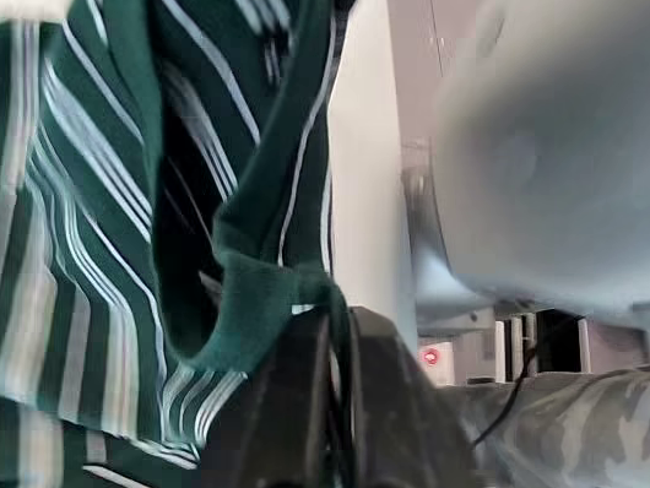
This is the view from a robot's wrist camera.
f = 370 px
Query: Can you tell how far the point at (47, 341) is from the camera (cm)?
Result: 14.5 centimetres, roughly.
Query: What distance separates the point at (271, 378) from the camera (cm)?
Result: The camera is 6.2 centimetres from the point at (271, 378).
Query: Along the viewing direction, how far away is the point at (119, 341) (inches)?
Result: Close to 5.8 inches.
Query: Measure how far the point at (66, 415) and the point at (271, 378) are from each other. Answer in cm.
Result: ~12.8 centimetres
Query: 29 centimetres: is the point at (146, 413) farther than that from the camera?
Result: No
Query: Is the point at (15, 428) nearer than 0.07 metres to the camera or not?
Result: No
